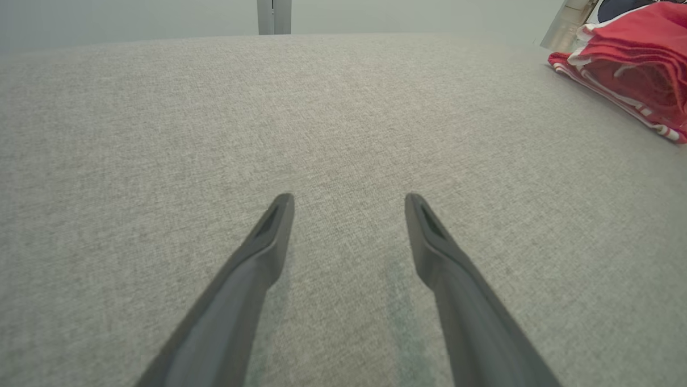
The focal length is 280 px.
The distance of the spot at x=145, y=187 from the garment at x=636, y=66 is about 46 centimeters.
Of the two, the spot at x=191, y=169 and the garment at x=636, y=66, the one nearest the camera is the spot at x=191, y=169.
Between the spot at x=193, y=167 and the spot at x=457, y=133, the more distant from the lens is the spot at x=457, y=133.
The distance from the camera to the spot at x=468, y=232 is 14 centimeters.
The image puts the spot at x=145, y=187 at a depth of 13 centimeters.
